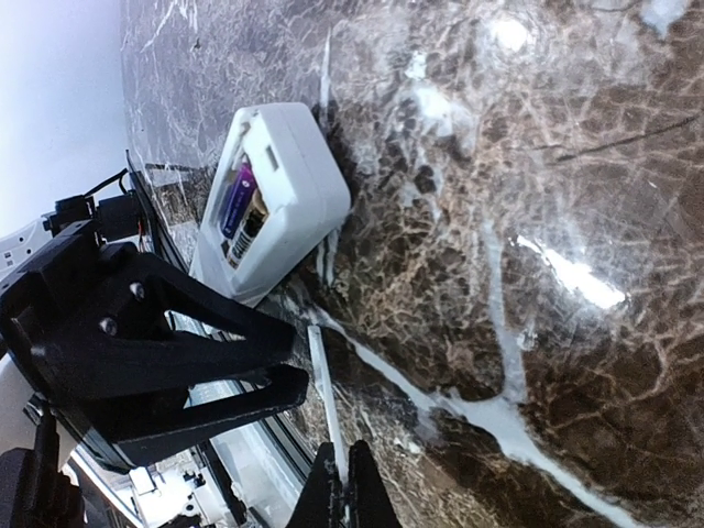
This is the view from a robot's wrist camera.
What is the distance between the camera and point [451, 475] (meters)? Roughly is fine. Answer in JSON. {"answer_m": 0.09}
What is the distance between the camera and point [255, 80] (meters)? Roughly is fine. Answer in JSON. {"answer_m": 0.12}
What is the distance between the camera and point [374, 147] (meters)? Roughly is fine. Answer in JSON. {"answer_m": 0.08}
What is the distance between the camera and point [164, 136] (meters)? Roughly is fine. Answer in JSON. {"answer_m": 0.27}
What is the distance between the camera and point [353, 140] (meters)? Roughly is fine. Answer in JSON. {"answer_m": 0.09}
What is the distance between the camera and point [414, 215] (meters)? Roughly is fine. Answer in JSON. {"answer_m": 0.08}
